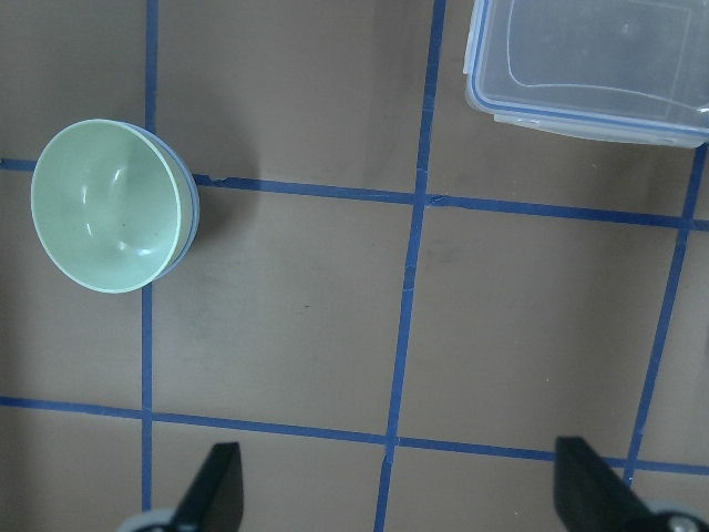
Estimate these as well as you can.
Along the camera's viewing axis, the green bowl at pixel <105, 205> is 0.471 metres out.
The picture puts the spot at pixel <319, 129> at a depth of 0.454 metres.
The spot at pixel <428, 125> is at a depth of 0.450 metres.
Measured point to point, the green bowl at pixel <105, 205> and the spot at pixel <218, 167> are 0.111 metres apart.
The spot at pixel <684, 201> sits 0.453 metres from the camera.
